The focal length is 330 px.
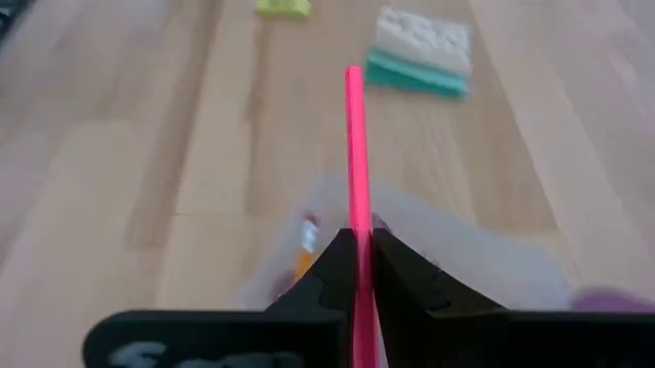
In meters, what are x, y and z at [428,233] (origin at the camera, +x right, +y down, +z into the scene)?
(0.060, 0.029, 0.200)

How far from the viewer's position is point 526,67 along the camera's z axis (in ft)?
0.882

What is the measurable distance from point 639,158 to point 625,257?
0.259 ft

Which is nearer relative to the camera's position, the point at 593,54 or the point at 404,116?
the point at 404,116

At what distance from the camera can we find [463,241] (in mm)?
197

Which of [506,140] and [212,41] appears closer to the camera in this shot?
[506,140]

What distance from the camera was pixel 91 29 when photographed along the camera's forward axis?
0.297 metres

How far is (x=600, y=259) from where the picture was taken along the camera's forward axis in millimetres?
191

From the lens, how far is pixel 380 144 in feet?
0.763

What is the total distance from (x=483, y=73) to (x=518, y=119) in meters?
0.050

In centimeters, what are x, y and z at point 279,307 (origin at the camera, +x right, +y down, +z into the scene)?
(-0.9, 2.2, 5.9)

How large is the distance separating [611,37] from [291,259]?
0.332 metres

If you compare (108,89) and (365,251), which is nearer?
(365,251)

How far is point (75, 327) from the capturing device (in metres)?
0.176

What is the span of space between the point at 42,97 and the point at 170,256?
0.182m

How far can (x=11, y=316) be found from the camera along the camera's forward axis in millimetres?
179

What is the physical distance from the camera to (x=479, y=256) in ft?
0.632
